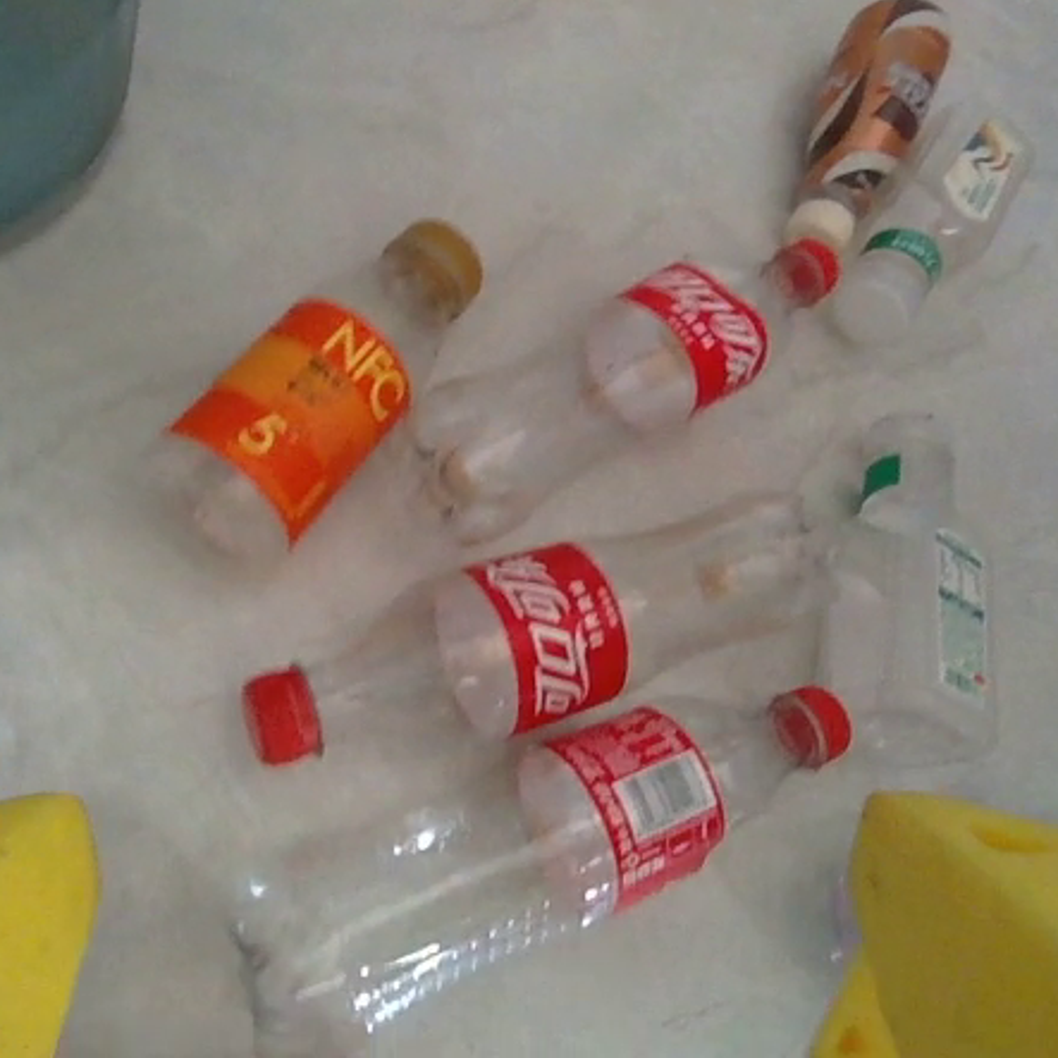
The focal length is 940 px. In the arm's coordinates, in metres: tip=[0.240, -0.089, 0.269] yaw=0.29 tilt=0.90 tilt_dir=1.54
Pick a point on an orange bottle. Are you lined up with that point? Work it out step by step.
Orange bottle: pixel (302, 402)
Where the gripper would land, going straight down: (195, 864)
Gap right in the image ≈ 0.014 m
Gap up in the image ≈ 0.141 m
Image right, in the arm's axes = (cos(yaw), sin(yaw)) = (cos(0.29), sin(0.29)) = (0.958, 0.286)
Image up, in the arm's axes = (-sin(yaw), cos(yaw)) = (-0.286, 0.958)
Move = gap right × image right + gap up × image up = 0.014 × (0.958, 0.286) + 0.141 × (-0.286, 0.958) = (-0.027, 0.139) m
New position = tip + move = (0.240, -0.089) + (-0.027, 0.139) = (0.213, 0.050) m
Length of the move = √((-0.027)² + 0.139²) = 0.142 m
Lined up (within 0.02 m)? 0.142 ≥ 0.02, so no
